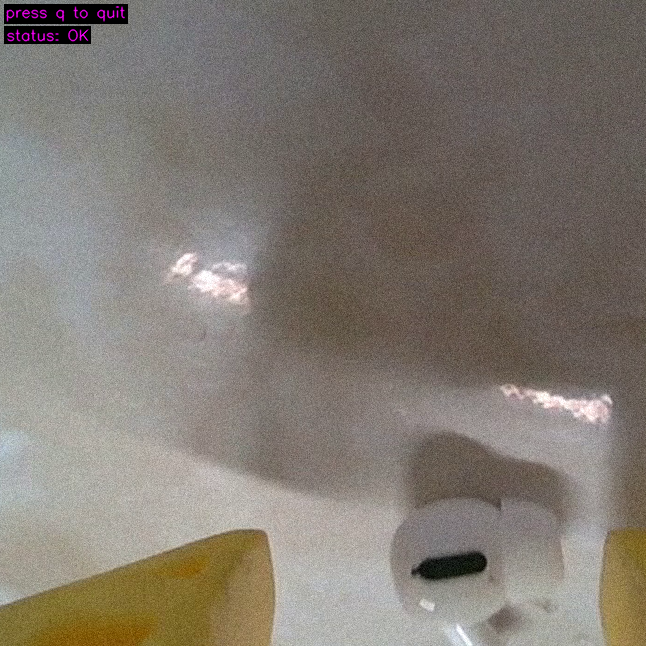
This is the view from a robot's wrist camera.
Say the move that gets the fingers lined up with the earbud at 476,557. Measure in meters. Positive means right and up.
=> 0.005, 0.005
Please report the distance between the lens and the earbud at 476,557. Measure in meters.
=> 0.088
